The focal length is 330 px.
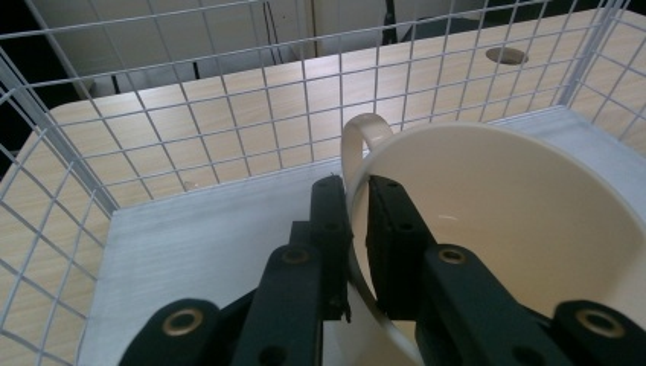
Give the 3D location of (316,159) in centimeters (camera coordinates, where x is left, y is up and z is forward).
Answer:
(0.6, 2.0, 28.0)

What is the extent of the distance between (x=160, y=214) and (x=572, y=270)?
0.788ft

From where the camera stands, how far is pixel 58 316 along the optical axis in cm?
19.5

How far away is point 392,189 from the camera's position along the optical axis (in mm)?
95

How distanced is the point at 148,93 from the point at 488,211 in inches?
15.27

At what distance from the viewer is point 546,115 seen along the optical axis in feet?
0.968

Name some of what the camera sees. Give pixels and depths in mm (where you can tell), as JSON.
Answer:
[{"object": "handle", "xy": [363, 136]}, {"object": "mug", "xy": [494, 229], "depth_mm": 170}]

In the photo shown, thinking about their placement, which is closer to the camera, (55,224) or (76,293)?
(76,293)

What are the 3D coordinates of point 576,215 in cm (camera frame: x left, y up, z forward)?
(-10.3, -1.3, 13.3)

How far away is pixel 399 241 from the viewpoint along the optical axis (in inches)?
2.96

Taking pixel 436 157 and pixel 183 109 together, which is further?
pixel 183 109

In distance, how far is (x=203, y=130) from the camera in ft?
1.082

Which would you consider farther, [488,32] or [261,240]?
[488,32]

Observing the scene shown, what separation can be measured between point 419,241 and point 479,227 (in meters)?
0.116

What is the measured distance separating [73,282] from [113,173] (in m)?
0.110

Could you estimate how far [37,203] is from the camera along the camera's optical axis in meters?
0.268

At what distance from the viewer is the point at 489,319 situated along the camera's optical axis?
0.054m

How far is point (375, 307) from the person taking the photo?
0.264 ft
